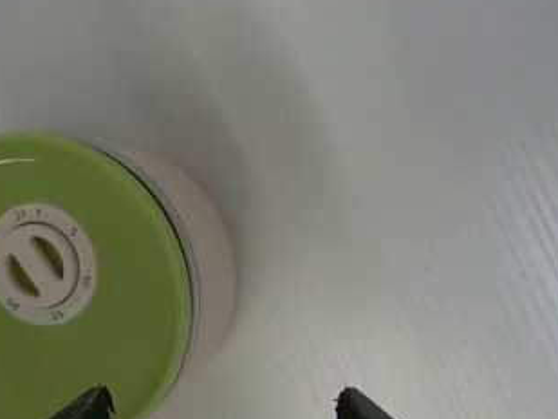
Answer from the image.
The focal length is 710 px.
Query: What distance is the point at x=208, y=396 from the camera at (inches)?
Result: around 11.9 in
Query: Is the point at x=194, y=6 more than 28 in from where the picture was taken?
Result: no
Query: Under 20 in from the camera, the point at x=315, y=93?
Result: yes
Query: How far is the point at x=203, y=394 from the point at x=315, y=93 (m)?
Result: around 0.136 m
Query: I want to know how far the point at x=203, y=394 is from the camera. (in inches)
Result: around 12.0 in
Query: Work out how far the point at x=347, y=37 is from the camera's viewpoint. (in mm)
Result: around 289 mm
